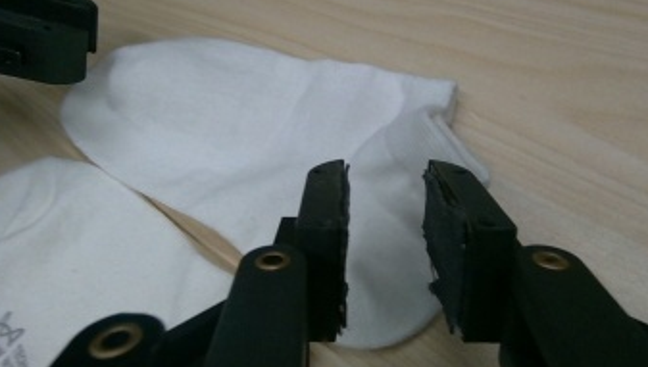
Between point (x=293, y=8) and point (x=22, y=37), the one lying at greater depth is point (x=293, y=8).
In camera coordinates, point (x=143, y=189) has a depth of 6.4 inches.
The camera sees point (x=258, y=283) at a depth of 2.5 inches.
